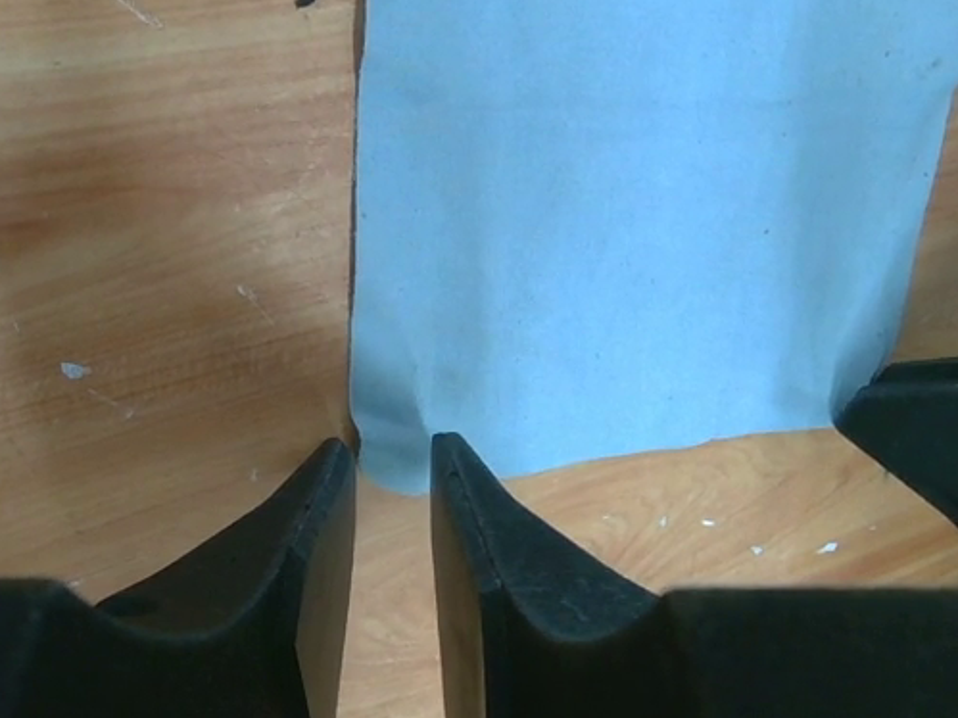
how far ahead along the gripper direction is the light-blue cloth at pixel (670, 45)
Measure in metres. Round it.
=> Estimated 0.06 metres.
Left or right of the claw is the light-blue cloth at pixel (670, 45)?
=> Pretty sure it's right.
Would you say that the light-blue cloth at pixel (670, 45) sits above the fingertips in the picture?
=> Yes.
